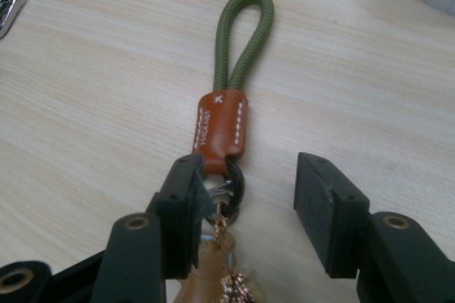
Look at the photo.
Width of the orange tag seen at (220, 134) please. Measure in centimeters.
about 2.3 cm

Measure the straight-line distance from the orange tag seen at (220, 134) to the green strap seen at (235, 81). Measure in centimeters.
about 3.2 cm

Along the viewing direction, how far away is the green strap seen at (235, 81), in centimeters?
about 14.3 cm

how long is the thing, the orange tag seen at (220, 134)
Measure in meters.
about 0.040 m

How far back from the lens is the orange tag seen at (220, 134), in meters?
about 0.130 m

